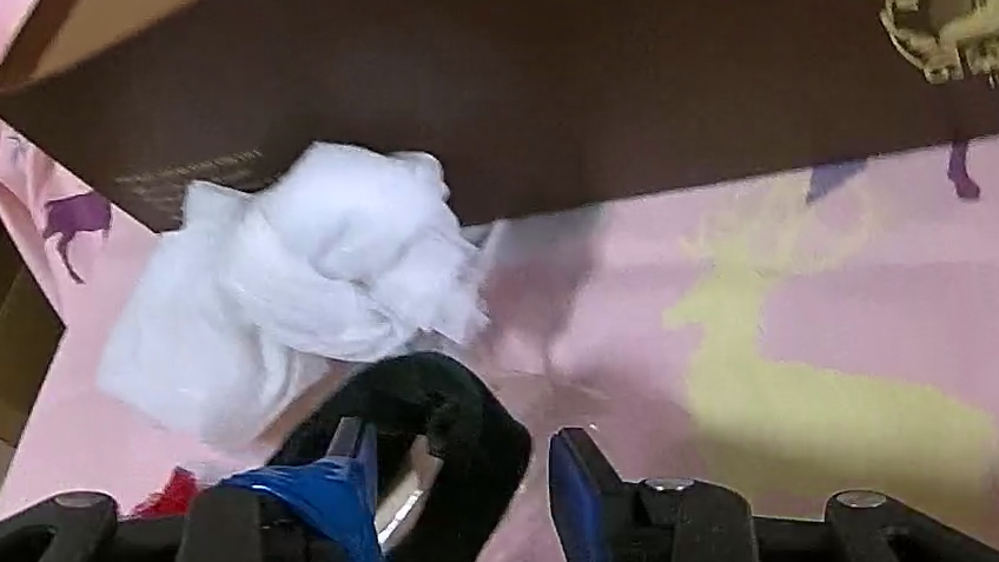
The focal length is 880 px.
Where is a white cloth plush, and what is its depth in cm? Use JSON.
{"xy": [350, 259], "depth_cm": 19.7}
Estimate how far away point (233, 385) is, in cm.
21.8
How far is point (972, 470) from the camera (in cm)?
13.9
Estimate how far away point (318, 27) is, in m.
0.176
